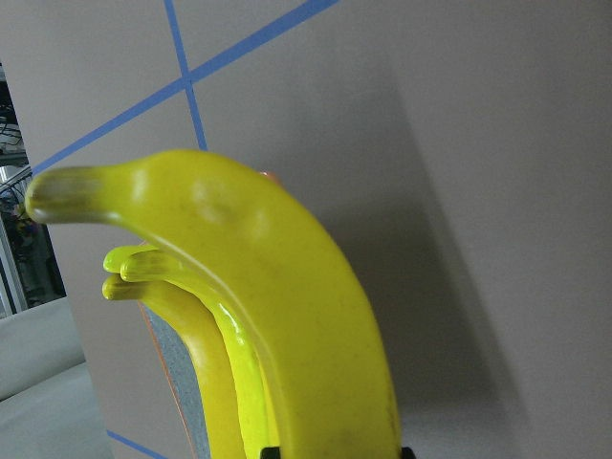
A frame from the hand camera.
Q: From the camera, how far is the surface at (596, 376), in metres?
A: 0.215
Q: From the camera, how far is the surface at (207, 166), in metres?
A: 0.136
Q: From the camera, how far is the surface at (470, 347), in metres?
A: 0.255
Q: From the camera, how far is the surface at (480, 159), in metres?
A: 0.228
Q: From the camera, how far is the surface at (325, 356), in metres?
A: 0.125
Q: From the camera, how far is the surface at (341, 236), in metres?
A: 0.297
